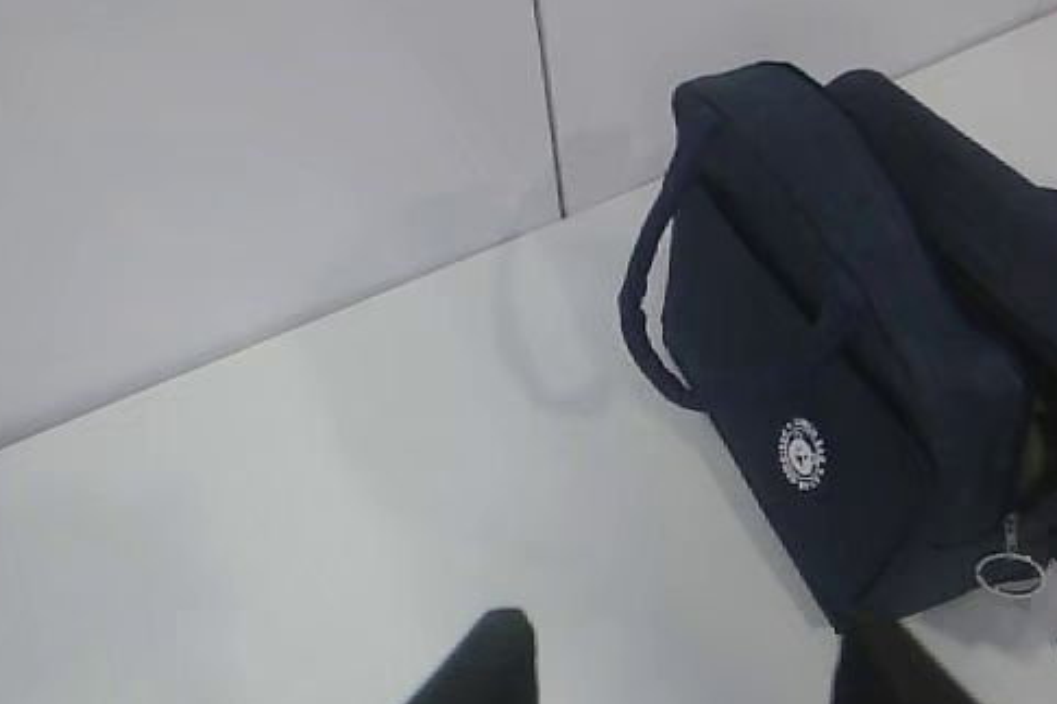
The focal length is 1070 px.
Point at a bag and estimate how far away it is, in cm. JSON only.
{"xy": [918, 354], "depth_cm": 39.1}
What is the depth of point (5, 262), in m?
0.49
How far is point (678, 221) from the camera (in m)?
0.52
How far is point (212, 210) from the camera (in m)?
0.53
